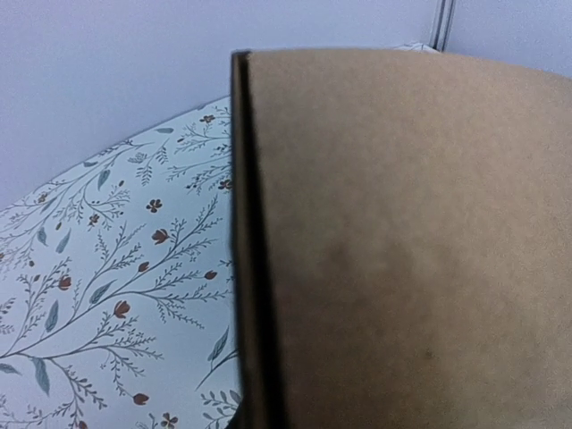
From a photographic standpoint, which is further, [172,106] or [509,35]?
[509,35]

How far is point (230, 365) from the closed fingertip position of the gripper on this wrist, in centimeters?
11.4

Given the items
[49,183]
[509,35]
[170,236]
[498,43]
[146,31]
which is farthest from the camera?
[498,43]

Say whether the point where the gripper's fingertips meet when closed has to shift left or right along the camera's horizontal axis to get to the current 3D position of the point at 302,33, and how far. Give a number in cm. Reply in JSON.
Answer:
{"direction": "right", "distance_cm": 2.8}

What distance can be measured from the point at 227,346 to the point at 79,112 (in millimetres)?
311

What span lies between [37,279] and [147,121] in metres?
0.236

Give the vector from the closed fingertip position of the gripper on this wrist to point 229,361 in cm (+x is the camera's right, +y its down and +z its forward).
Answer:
(-3.7, 5.1, 9.6)

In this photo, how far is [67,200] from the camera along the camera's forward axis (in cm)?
29.3

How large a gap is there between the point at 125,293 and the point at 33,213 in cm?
19.5

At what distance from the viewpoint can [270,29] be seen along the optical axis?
0.370 meters

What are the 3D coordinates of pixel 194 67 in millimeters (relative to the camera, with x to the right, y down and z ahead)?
(-114, -182, 351)

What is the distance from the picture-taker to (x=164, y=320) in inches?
8.18

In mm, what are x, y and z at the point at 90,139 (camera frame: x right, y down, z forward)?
(-244, -88, 327)

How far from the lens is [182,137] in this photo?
0.349m

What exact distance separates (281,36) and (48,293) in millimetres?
425

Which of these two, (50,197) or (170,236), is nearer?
(170,236)

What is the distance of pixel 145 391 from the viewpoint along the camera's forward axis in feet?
0.567

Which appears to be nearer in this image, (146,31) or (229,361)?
(229,361)

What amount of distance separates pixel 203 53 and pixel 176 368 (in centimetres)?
34.9

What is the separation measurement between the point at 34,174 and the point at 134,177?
0.510ft

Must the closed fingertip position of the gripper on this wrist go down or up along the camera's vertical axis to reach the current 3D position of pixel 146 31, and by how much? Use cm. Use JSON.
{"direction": "up", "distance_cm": 25.6}

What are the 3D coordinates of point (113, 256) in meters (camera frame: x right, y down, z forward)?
(-0.154, 0.043, 0.244)

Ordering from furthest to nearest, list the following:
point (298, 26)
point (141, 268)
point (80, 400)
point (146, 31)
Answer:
1. point (298, 26)
2. point (146, 31)
3. point (141, 268)
4. point (80, 400)

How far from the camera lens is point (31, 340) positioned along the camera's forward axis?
0.622 feet

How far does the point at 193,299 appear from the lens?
8.62 inches

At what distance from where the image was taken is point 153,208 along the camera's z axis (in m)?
0.278

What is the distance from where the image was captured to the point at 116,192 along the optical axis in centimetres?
29.6
